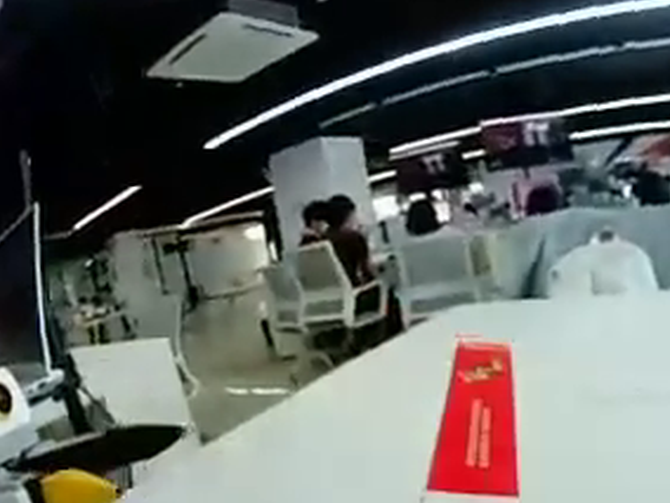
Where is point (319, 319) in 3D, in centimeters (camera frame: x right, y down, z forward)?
(-9.9, 43.3, 320.7)

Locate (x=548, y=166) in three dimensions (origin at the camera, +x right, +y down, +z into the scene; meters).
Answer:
(1.412, -0.619, 3.170)

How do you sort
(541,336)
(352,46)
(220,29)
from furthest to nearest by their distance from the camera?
(352,46), (220,29), (541,336)

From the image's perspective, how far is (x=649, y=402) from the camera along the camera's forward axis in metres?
0.44

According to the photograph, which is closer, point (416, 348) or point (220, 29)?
point (416, 348)

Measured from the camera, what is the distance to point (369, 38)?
3.92m

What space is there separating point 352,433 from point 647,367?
0.39 metres

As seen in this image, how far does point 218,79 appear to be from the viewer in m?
3.74

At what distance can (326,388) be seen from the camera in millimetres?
788

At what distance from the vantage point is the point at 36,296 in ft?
2.13

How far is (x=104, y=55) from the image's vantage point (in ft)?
10.20

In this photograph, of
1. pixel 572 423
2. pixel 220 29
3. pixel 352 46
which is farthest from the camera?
pixel 352 46

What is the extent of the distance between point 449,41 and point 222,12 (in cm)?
198.9

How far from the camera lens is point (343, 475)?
18.27 inches

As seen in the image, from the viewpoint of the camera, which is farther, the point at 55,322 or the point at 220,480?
the point at 55,322

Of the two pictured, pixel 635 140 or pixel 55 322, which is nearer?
pixel 55 322

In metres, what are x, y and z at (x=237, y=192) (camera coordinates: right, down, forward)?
(-1.102, -0.673, 5.516)

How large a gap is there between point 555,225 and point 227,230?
14.670 ft

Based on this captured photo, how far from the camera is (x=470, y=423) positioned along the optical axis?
0.14 meters

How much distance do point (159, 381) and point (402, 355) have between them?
1.48 meters

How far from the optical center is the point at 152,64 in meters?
3.25

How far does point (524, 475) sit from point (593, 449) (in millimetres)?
73

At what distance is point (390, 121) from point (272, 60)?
2251 millimetres
